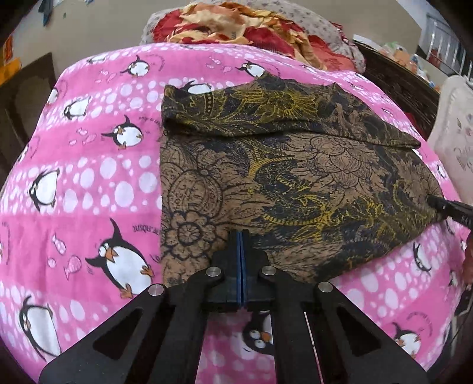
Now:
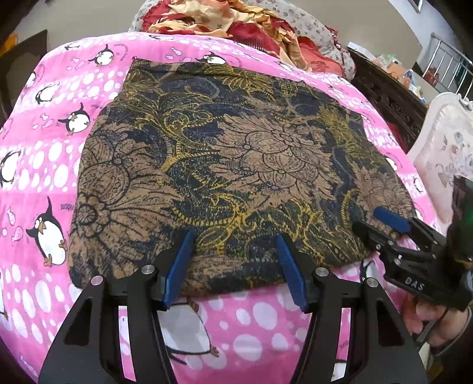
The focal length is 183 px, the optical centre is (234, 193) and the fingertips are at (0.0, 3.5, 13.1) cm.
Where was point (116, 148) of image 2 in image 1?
[198, 159]
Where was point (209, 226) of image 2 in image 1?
[302, 225]
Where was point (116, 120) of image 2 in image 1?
[186, 131]
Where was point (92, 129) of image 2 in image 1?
[162, 141]
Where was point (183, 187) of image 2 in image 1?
[272, 193]
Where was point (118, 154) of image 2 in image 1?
[203, 164]
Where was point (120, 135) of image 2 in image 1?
[197, 146]
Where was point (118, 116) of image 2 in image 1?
[187, 127]
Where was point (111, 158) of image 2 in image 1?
[196, 168]
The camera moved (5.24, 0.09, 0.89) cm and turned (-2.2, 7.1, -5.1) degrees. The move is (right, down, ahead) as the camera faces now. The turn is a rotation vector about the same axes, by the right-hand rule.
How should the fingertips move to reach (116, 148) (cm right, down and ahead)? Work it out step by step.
Same point in image 1: (198, 159)
Lens distortion: too large to triangulate
Estimated depth: about 12.0 cm
Right of the camera: about -9.3 cm
Down from the camera: about -3.6 cm
Offset = (right, down, depth) - fingertips = (-9.3, -3.6, 12.0) - (0.0, 3.5, 13.1) = (-9.3, -7.1, -1.1) cm
Would the fingertips close on that exact spot? no
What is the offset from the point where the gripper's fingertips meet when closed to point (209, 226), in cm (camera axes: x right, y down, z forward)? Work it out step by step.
Same point in image 1: (302, 225)
Lens distortion: too large to triangulate
Estimated depth: about 11.9 cm
Right of the camera = (x - centre x) * depth / focal length = (209 - 234) * 11.9 / 183 = -1.6 cm
Down from the camera = (y - centre y) * depth / focal length = (226 - 193) * 11.9 / 183 = 2.1 cm
Offset = (right, down, depth) - fingertips = (-1.6, 2.1, 11.9) - (0.0, 3.5, 13.1) = (-1.6, -1.4, -1.2) cm
Would the fingertips close on that exact spot? maybe
